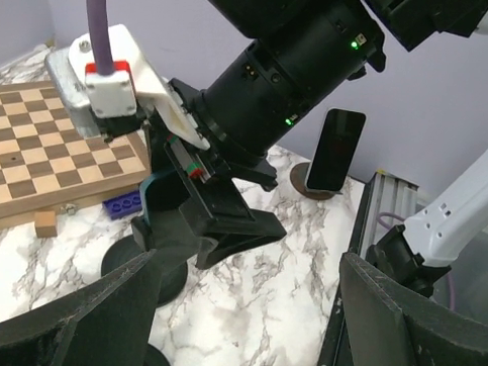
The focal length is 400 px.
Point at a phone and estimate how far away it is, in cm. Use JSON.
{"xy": [343, 126], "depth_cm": 62.9}
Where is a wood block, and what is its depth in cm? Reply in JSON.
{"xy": [44, 218], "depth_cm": 52.2}
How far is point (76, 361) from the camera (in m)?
0.085
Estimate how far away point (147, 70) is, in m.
0.188
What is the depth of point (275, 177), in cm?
28.5
